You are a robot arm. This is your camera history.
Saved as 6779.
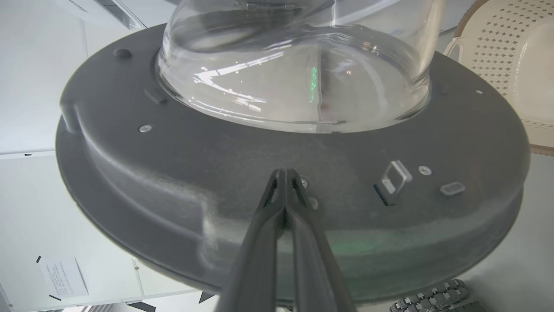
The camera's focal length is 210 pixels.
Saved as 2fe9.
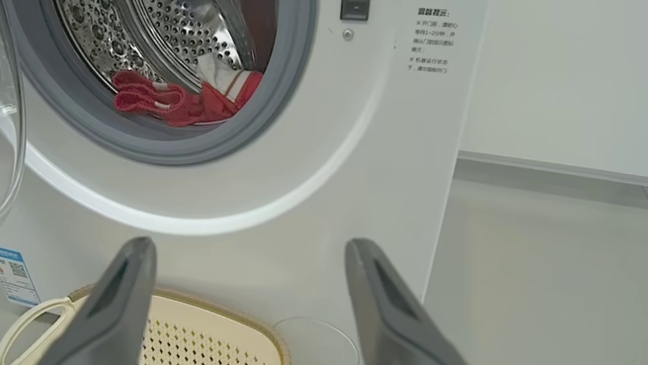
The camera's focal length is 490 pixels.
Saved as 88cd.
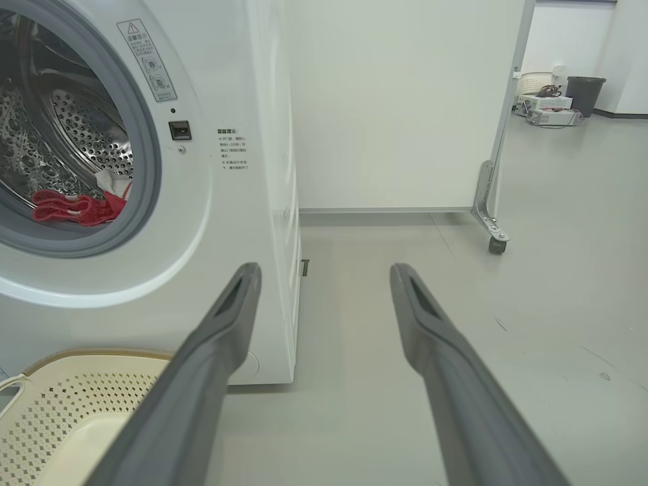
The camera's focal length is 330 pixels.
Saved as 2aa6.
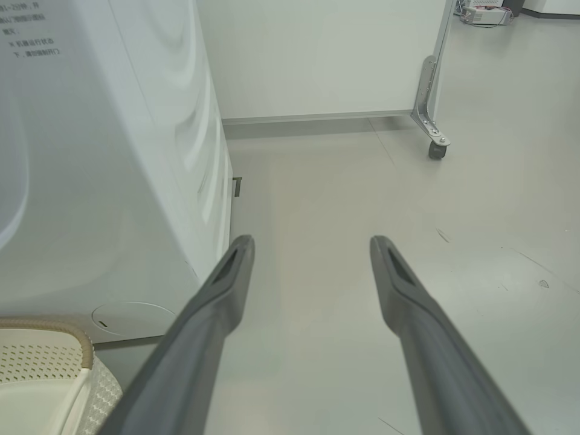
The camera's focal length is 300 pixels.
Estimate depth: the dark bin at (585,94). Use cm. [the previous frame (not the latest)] 235 cm
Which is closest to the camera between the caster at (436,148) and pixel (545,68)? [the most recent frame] the caster at (436,148)
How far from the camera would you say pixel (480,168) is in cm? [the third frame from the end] 109 cm
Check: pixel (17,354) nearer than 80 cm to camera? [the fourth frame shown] yes
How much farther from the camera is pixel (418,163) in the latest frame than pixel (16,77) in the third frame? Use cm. 23 cm
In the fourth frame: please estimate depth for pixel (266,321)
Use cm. 47 cm
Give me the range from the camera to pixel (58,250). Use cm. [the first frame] 61 cm
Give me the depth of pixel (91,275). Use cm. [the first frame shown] 63 cm
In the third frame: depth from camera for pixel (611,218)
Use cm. 109 cm
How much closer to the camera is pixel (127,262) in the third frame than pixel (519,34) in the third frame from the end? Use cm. 46 cm
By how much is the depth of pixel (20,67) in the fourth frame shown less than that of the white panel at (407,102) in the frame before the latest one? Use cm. 67 cm
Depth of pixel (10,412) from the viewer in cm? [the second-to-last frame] 40 cm
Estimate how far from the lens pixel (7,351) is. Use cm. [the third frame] 48 cm
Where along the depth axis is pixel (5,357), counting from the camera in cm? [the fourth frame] 37 cm
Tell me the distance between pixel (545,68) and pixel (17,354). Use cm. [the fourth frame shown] 194 cm
